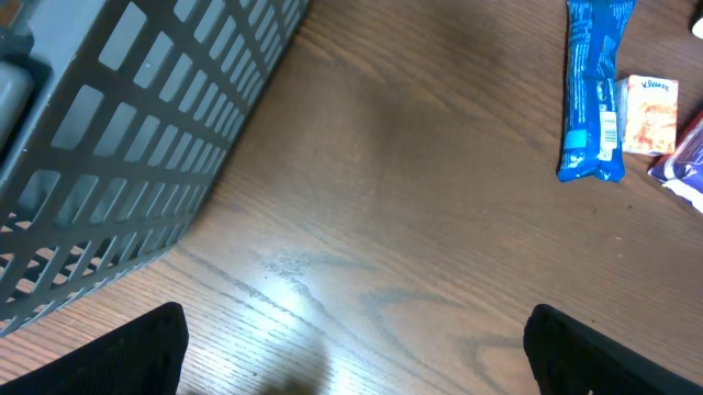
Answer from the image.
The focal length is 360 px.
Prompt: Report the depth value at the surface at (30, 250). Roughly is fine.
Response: 15 cm

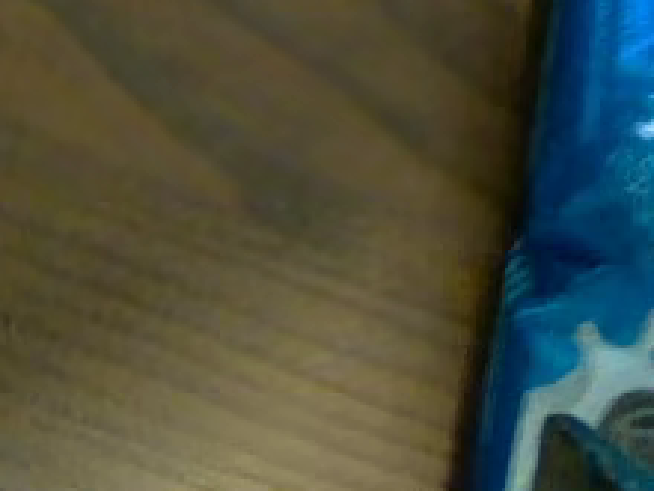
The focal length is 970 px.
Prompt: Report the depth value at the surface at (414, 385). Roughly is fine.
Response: 16 cm

